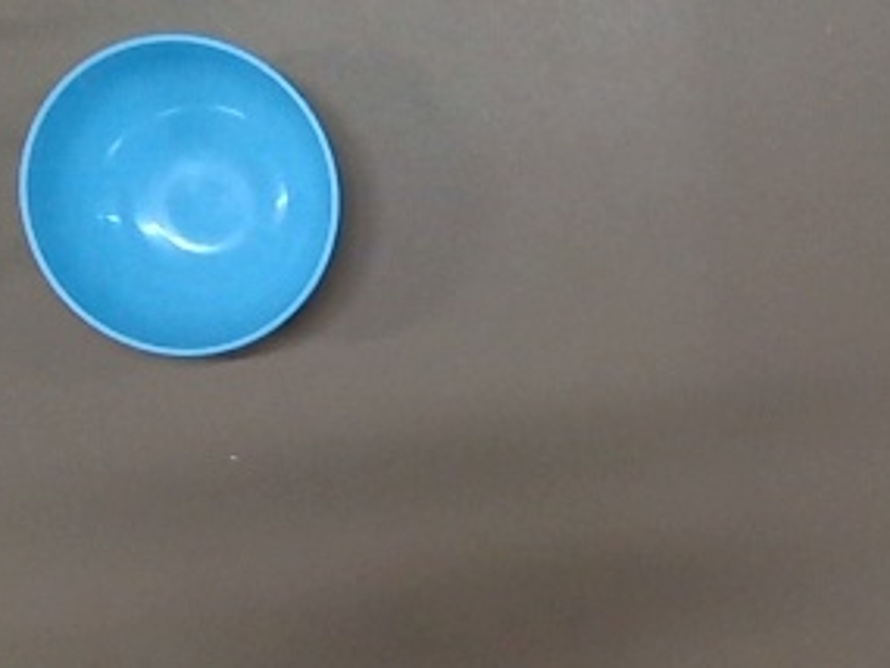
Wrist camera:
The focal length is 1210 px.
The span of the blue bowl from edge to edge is fourteen centimetres.
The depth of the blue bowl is fifty-five centimetres.
